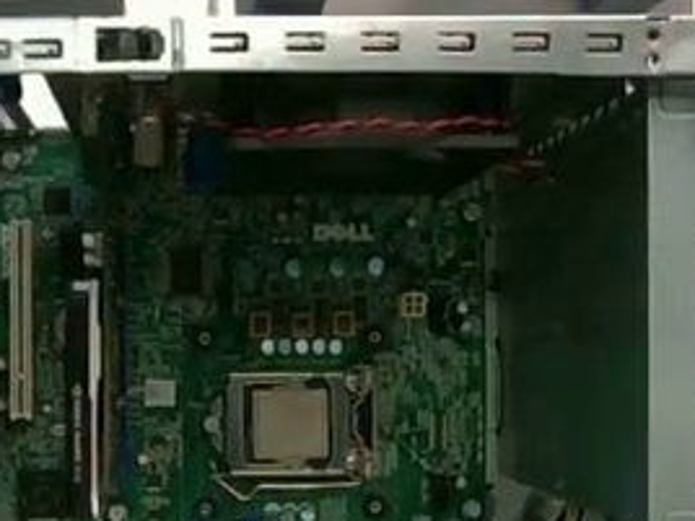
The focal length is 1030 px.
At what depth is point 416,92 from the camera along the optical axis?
0.322m

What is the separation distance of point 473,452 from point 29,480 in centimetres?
19.5

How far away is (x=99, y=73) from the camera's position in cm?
29.8

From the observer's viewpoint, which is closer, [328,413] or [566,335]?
[566,335]

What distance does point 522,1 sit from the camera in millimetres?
493

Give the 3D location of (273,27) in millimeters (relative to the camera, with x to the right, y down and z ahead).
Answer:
(-22, -67, 303)

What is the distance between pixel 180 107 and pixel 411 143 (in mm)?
75

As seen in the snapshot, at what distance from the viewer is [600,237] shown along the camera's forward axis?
368mm

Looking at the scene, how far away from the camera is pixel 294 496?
447 millimetres

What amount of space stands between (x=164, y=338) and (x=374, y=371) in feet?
0.306

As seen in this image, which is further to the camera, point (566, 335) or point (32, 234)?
point (32, 234)

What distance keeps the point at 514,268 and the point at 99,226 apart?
180 millimetres

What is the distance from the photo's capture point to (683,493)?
32.7cm

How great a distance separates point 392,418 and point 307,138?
0.180 m

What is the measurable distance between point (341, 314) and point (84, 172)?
0.128m

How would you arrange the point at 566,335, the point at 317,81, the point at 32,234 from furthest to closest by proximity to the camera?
1. the point at 32,234
2. the point at 566,335
3. the point at 317,81

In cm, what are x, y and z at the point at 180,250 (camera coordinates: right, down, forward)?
(-7.3, -0.5, 44.7)

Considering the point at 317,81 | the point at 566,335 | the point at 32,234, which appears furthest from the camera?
the point at 32,234

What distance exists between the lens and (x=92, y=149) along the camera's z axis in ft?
1.456

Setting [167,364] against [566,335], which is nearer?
[566,335]

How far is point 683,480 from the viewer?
32.7cm

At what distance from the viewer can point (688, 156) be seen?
1.104 ft

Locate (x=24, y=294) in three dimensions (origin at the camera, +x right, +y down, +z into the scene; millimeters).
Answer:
(-137, 14, 423)
